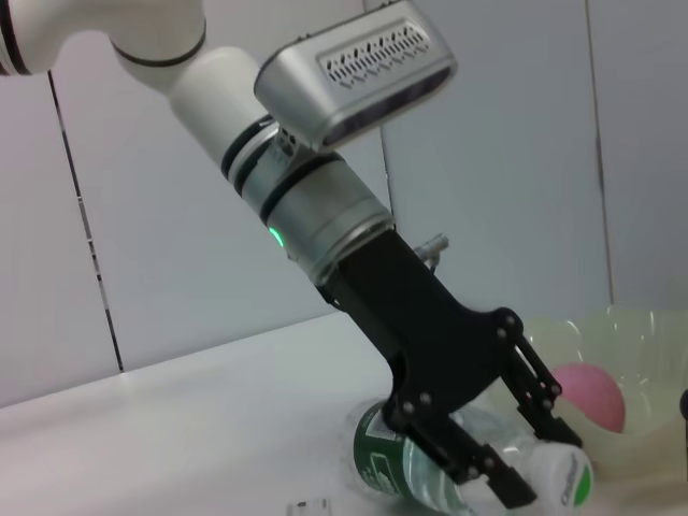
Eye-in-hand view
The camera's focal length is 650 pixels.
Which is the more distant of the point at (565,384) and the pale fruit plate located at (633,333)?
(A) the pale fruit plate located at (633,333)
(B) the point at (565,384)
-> (A)
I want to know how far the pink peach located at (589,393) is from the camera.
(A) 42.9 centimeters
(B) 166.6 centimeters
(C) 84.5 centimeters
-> (A)
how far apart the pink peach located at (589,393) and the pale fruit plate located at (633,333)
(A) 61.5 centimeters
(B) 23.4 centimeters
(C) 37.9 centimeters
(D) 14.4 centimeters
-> (D)
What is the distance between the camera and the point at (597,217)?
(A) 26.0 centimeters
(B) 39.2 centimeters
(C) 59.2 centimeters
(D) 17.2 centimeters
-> (C)
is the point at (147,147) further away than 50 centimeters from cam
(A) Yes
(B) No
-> (A)
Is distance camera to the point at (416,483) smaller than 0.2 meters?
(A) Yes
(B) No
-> (B)
